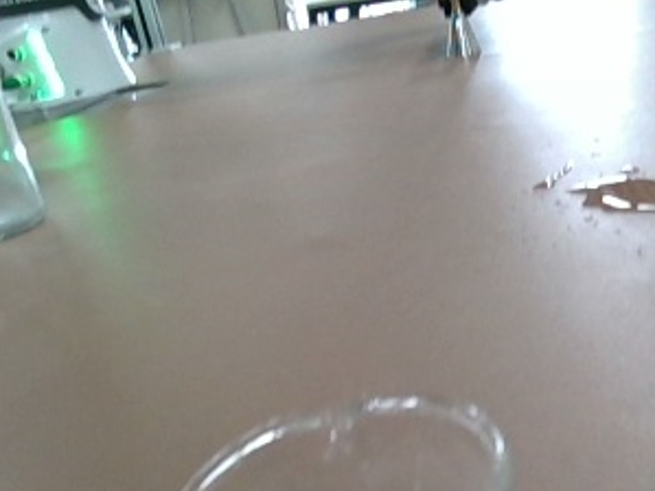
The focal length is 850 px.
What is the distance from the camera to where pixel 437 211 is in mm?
436

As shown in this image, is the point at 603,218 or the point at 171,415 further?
the point at 603,218

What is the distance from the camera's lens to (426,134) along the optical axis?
61.3 cm

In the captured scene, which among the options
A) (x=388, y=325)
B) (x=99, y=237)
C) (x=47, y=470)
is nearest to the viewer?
(x=47, y=470)

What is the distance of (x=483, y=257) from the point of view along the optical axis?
358 millimetres

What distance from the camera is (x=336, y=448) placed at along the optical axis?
0.240 meters

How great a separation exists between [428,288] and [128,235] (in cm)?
22.7

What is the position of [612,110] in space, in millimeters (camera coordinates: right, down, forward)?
(196, -94, 571)

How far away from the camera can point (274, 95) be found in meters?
0.922

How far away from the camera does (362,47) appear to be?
1.214m

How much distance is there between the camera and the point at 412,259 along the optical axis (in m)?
0.375

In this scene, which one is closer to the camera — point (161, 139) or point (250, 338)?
point (250, 338)

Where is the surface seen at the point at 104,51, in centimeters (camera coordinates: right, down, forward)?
(-27.0, -23.6, 112.9)

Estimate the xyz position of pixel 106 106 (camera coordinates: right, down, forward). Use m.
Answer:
(-0.258, -0.163, 1.085)

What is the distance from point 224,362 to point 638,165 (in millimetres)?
255

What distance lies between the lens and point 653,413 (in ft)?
0.717

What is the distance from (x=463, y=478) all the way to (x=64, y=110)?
98.6 cm

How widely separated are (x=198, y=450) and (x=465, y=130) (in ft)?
1.284

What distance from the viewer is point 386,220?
0.436 metres

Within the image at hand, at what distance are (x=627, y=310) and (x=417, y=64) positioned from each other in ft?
2.315

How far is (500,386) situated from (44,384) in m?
0.175

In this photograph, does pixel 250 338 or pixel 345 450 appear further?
pixel 250 338

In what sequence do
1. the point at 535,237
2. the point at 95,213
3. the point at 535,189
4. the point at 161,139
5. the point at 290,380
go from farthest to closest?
1. the point at 161,139
2. the point at 95,213
3. the point at 535,189
4. the point at 535,237
5. the point at 290,380
